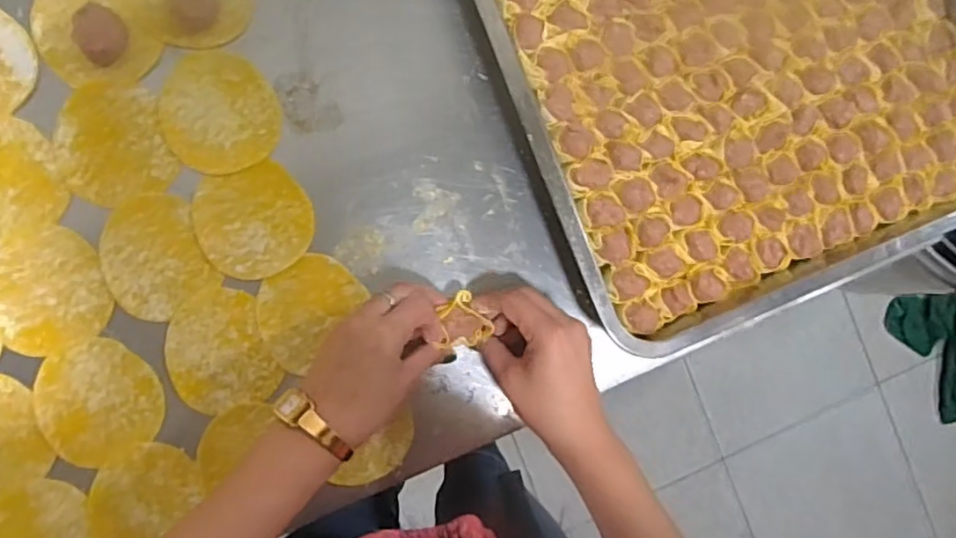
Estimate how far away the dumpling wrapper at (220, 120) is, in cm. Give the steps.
Opposite edges: (156, 112), (283, 113)
Physical size ≈ 9.1 cm
Apparent size = sqrt((283 - 156)^2 + (113 - 112)^2) = 127 px
Focal length ≈ 650 px
Depth = focal length * physical size / apparent size = 650 * 9.1 / 127 = 46.6 cm
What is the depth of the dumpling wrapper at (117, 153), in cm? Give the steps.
Opposite edges: (87, 83), (134, 198)
Physical size ≈ 8.7 cm
Apparent size = sqrt((134 - 87)^2 + (198 - 83)^2) = 124 px
Depth = focal length * physical size / apparent size = 650 * 8.7 / 124 = 45.6 cm
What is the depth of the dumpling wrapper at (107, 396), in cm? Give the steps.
Opposite edges: (42, 434), (155, 372)
Physical size ≈ 8.9 cm
Apparent size = sqrt((155 - 42)^2 + (434 - 372)^2) = 129 px
Depth = focal length * physical size / apparent size = 650 * 8.9 / 129 = 44.8 cm
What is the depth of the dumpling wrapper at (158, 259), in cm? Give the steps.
Opposite edges: (121, 205), (169, 322)
Physical size ≈ 8.9 cm
Apparent size = sqrt((169 - 121)^2 + (322 - 205)^2) = 126 px
Depth = focal length * physical size / apparent size = 650 * 8.9 / 126 = 45.9 cm
